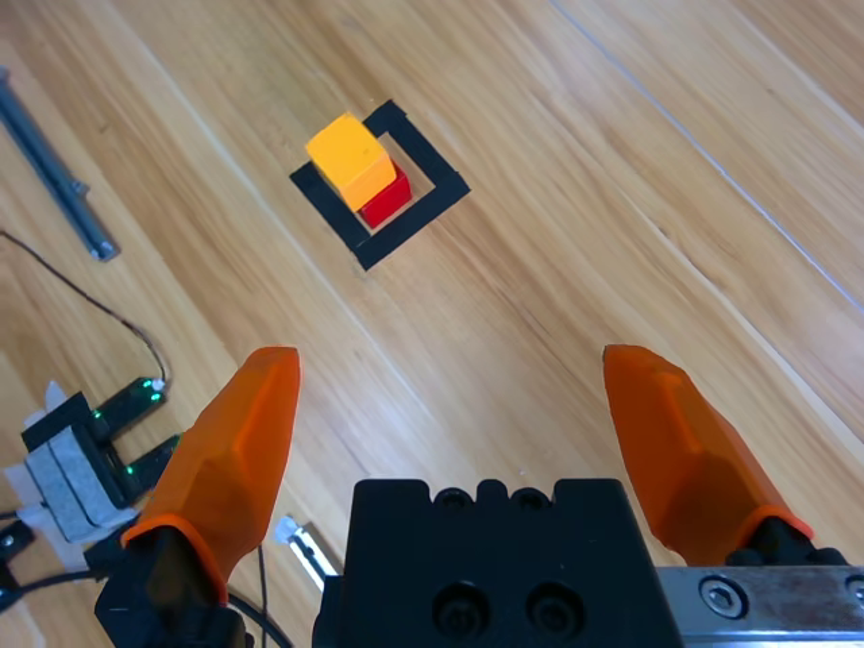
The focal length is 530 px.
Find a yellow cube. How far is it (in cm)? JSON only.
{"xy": [346, 151], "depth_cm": 33.8}
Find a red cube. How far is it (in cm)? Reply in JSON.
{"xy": [394, 196], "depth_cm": 38.7}
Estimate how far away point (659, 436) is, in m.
0.116
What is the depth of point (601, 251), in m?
0.391
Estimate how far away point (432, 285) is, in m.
0.396
